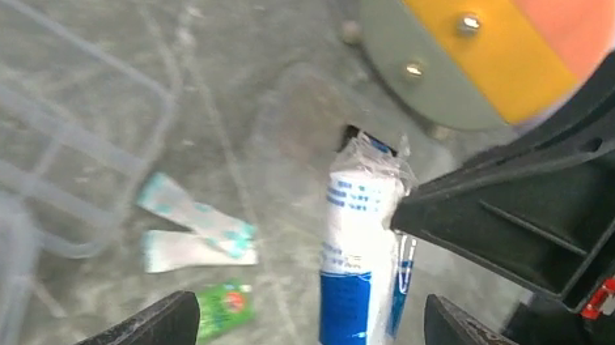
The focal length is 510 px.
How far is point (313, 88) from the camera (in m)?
0.530
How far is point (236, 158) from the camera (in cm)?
44.9
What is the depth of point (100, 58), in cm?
40.8
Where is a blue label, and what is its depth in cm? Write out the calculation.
Location: (344, 293)
Edge pixels: (319, 313), (368, 315)
Size in the image = √((368 - 319)² + (315 - 313)²) = 49 px
True size ≈ 2.1 cm
Depth = focal length · true size / size in the image = 510 · 2.1 / 49 = 21.9 cm
